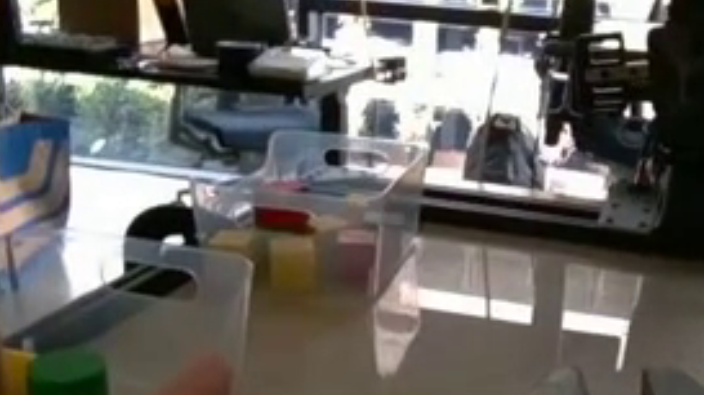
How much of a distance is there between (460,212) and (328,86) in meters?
1.360

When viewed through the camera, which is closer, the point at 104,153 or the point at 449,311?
the point at 449,311

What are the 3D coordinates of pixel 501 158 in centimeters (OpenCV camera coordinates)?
(54.3, -14.0, 300.7)

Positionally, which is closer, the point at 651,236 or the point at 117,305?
the point at 117,305

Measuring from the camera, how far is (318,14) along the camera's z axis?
11.125 feet

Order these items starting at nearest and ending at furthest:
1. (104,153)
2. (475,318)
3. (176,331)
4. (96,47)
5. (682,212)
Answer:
(176,331)
(475,318)
(682,212)
(96,47)
(104,153)

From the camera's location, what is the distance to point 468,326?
1.848 feet

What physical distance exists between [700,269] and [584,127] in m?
0.170

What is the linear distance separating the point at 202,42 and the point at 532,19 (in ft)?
4.278

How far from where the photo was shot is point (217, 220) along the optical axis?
2.030ft

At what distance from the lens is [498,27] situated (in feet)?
10.363

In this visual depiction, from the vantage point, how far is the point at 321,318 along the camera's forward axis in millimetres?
574

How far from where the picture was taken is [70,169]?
3135mm

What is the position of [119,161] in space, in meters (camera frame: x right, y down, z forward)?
(-0.805, -0.119, 3.208)

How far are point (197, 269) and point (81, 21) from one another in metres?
2.297

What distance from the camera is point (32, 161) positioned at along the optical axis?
2979 millimetres

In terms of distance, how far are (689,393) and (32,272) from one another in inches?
17.94

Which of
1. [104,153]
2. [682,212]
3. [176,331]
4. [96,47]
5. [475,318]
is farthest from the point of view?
[104,153]

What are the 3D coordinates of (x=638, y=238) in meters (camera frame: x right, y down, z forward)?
(0.255, 0.036, 0.717)

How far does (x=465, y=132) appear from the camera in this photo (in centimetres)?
328.9

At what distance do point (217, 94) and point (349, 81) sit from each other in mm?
789

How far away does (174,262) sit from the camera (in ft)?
1.524

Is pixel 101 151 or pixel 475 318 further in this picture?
pixel 101 151
